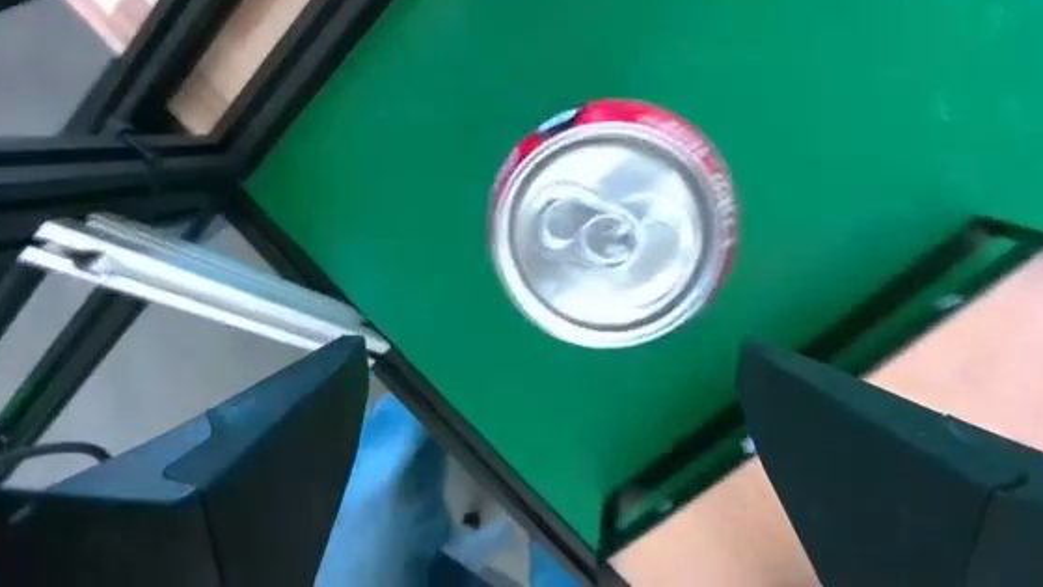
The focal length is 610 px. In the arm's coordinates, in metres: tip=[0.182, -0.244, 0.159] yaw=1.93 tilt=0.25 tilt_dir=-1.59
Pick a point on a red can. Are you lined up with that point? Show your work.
Red can: pixel (615, 224)
Spot straight below the gripper: (579, 292)
Error right in the image ≈ 0.009 m
Error up in the image ≈ 0.017 m
Image right, in the arm's axes = (cos(yaw), sin(yaw)) = (cos(1.93), sin(1.93)) = (-0.352, 0.936)
Image up, in the arm's axes = (-sin(yaw), cos(yaw)) = (-0.936, -0.352)
Move = error right × image right + error up × image up = 0.009 × (-0.352, 0.936) + 0.017 × (-0.936, -0.352) = (-0.019, 0.002) m
Goal = tip + move = (0.182, -0.244) + (-0.019, 0.002) = (0.163, -0.242) m
Distance to move = √((-0.019)² + 0.002²) = 0.019 m
Lined up (within 0.02 m)? 0.019 < 0.02, so yes
